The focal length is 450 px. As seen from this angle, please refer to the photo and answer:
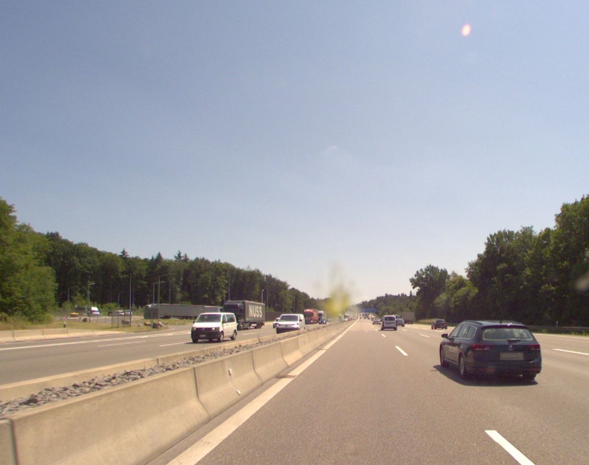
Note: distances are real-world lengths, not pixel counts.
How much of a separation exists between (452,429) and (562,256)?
54856 mm

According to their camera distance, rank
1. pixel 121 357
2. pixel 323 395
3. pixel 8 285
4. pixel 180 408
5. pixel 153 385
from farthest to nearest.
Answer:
pixel 8 285 → pixel 121 357 → pixel 323 395 → pixel 180 408 → pixel 153 385

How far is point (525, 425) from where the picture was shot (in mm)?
5539

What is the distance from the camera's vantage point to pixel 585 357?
15060mm

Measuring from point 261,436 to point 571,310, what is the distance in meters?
55.0

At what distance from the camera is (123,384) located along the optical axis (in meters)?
5.82

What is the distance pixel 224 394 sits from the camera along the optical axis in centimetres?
768

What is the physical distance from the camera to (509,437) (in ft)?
16.5

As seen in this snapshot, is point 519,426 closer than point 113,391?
No

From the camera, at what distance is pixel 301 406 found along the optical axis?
7483 mm

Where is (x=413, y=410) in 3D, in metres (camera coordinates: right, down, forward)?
(1.96, 2.87, 6.84)

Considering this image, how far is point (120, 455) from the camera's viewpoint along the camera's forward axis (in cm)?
444

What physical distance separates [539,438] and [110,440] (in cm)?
490

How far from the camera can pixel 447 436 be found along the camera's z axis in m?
5.19

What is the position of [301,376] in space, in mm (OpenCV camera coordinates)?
(191, 3736, 11465)

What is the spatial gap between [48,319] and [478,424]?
3168 inches

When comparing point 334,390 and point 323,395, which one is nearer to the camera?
point 323,395

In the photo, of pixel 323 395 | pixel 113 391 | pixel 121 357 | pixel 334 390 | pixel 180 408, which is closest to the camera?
pixel 113 391

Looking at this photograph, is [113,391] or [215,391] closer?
[113,391]

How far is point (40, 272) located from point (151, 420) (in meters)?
77.1

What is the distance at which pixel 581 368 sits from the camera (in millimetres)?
11825

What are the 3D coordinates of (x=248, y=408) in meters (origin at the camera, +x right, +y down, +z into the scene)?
(-0.78, 2.98, 7.54)

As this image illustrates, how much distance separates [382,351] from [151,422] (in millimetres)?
15671
